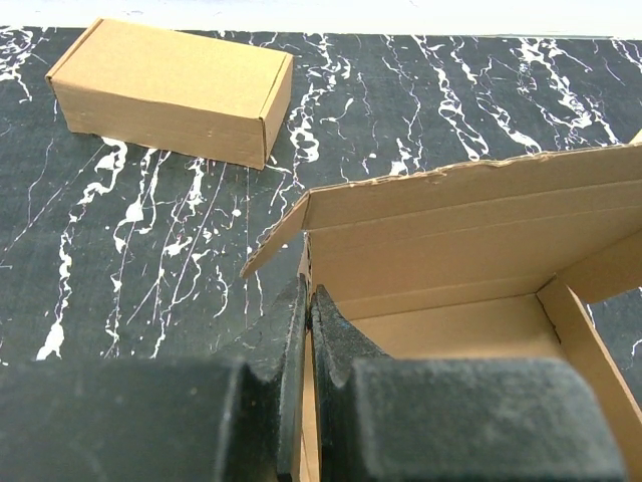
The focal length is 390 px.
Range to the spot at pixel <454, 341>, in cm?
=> 26.9 cm
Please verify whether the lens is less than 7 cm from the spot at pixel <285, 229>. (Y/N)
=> N
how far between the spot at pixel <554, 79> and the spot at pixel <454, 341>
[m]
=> 0.357 m
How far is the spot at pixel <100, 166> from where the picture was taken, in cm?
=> 33.2 cm
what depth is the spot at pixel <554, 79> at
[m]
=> 0.444 m
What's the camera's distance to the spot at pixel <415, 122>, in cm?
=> 39.0 cm
